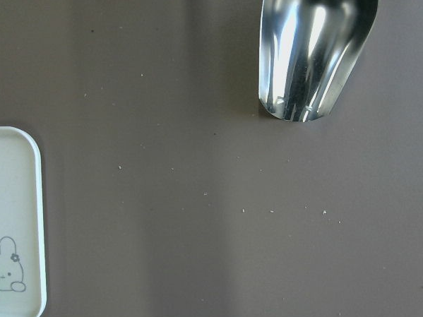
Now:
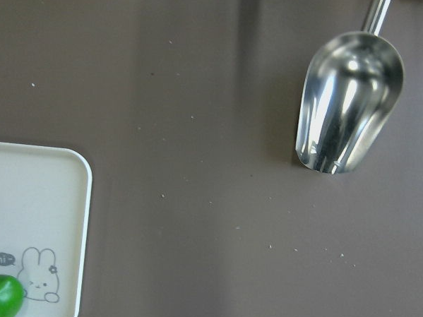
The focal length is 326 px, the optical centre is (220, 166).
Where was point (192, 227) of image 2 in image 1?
[156, 199]
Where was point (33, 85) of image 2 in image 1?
out of view
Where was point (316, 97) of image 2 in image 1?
[276, 35]
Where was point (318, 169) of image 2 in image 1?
[289, 118]
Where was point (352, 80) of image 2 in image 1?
[318, 7]
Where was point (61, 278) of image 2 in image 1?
[25, 266]
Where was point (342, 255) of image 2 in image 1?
[324, 212]
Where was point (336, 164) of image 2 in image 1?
[308, 110]
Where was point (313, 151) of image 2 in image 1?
[280, 100]
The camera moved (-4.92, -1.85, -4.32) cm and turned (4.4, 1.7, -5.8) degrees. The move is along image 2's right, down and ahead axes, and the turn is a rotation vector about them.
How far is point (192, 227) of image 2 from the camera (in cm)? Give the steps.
Match in image 1: (156, 199)
Lens distortion: small
Corrected for the turn = (156, 199) rotated by (-4.4, -1.7, 5.8) degrees = (141, 218)
Disparity in x = 141 − 192 = -51 px
Pixels from centre = 141 − 220 = -79 px
Depth = (focal length × move right − pixels from centre × move ahead) / disparity = (326 × (-4.92) − (-79) × (-4.32)) / (-51) = (-1603.92 − 341.28) / (-51) = -1945.2 / (-51) = 38.1 cm
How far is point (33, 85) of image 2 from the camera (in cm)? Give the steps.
Match in image 1: out of view, so can't triangulate
Estimated depth ≈ 40.0 cm
